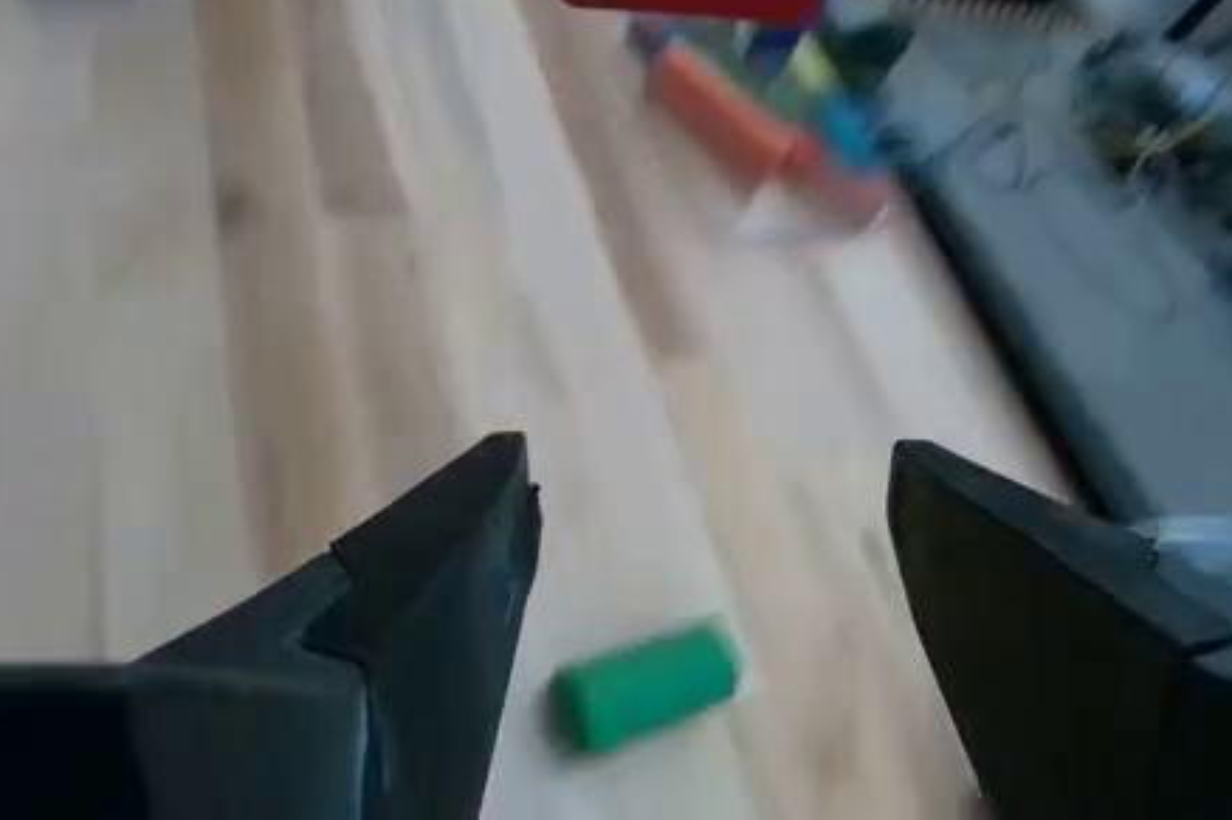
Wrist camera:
What's the depth to the green cylinder in meters? Roughly is fine.
Answer:
0.30
Can I get the width of the green cylinder in meters? Roughly is fine.
Answer:
0.03
How big is the green cylinder along its longest side in meters? Roughly is fine.
Answer:
0.07
